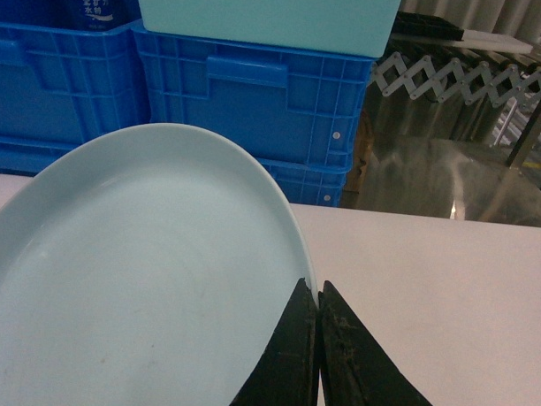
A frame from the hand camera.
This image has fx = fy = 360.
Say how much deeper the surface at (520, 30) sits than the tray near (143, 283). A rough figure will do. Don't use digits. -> one hundred sixty-three centimetres
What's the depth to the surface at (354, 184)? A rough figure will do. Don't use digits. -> one hundred centimetres
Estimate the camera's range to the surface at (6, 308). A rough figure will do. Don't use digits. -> sixteen centimetres
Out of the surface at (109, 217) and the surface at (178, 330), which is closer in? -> the surface at (178, 330)
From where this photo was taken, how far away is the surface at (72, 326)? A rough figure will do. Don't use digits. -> fifteen centimetres
